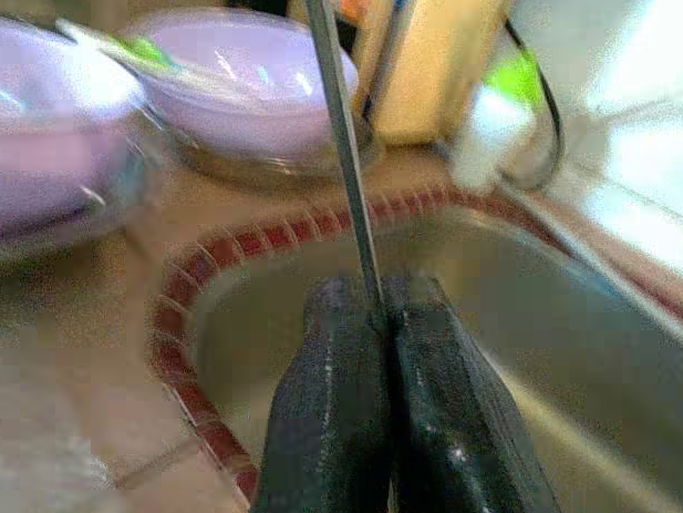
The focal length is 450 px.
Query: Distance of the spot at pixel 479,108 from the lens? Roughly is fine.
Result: Somewhere near 14 inches.
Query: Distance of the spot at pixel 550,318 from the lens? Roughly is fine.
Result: Somewhere near 15 inches.
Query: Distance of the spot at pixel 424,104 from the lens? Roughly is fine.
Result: Somewhere near 15 inches.
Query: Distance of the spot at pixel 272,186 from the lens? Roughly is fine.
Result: Somewhere near 11 inches.
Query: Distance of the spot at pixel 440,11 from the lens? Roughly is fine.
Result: Somewhere near 13 inches.
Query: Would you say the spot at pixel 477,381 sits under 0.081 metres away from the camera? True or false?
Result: True
